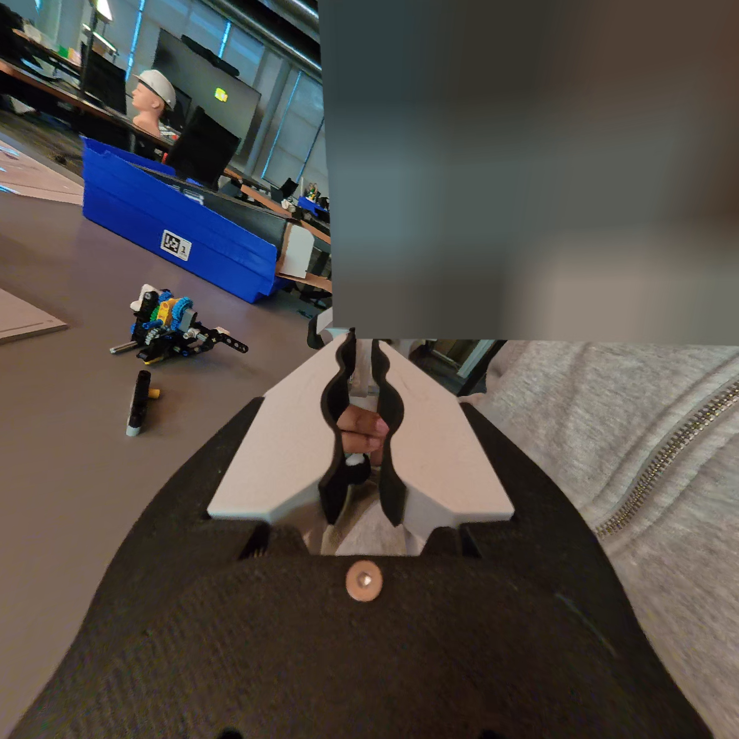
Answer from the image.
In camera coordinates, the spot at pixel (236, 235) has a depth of 453 millimetres.
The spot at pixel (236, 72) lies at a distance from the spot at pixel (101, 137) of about 4311 millimetres.
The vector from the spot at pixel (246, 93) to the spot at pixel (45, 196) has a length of 6329 millimetres.
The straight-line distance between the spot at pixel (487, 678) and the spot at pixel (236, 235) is 519 millimetres.
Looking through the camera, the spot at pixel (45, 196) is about 445 millimetres away.
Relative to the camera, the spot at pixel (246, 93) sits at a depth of 4963 millimetres.
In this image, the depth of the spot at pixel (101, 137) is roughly 1987 millimetres.
